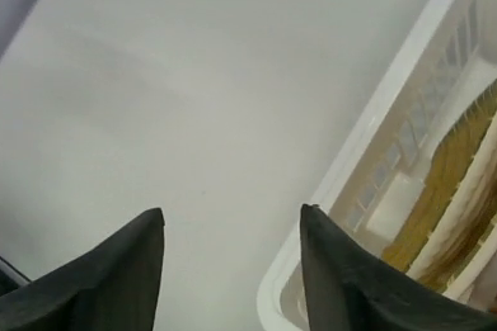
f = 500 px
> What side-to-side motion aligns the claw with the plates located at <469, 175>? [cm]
Right by 11.7 cm
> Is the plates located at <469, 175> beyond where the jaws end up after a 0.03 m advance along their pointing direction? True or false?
True
